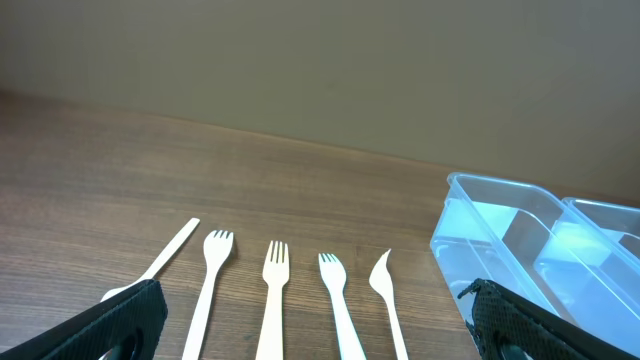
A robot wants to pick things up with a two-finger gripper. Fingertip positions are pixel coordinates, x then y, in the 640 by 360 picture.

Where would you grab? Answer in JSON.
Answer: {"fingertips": [[191, 254], [240, 259]]}

